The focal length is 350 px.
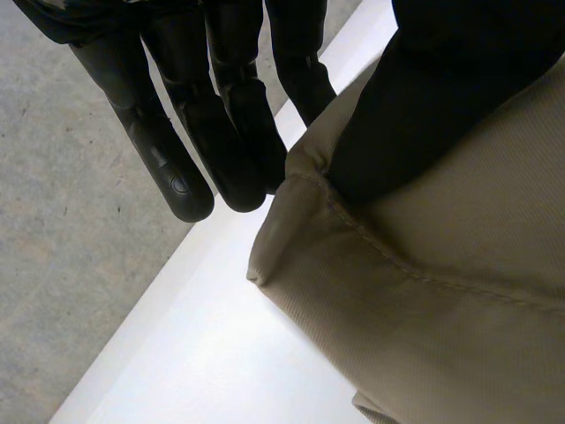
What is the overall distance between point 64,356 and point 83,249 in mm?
163

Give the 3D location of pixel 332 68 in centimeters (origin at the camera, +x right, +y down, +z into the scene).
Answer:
(7.2, -21.6, 50.8)

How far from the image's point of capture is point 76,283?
0.508 m

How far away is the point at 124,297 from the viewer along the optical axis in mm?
540

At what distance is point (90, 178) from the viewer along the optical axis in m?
0.499

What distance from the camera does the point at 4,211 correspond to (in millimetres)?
459

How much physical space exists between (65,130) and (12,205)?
12.3 centimetres

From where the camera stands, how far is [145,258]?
0.545 meters

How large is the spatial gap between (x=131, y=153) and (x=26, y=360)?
33.4 cm

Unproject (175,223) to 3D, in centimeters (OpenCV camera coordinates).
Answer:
(-17.4, 1.4, 55.7)

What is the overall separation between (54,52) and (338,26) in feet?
1.529

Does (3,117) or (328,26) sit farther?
(328,26)

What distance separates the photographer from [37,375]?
0.501 m

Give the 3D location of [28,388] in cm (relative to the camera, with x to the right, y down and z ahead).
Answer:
(-36.9, 25.1, 49.8)

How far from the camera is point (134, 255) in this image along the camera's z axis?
53.9 cm

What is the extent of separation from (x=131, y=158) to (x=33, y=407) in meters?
0.392

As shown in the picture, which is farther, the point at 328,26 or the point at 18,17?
the point at 328,26

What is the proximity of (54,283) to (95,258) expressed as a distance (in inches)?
2.52

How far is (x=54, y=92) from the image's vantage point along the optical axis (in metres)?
0.466

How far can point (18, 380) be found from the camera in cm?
49.2
